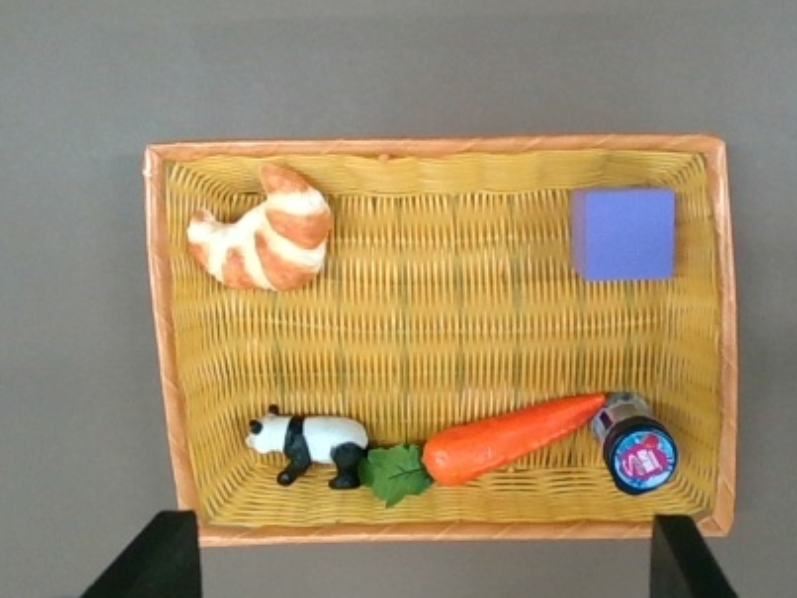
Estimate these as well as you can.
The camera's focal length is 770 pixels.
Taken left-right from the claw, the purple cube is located 110 mm right.
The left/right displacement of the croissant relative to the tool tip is 130 mm left.
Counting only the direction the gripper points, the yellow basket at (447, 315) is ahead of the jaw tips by 425 mm.
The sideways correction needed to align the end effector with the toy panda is 110 mm left.
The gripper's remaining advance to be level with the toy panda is 394 mm.
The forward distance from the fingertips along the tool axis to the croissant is 372 mm.
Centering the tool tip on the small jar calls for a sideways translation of 121 mm right.
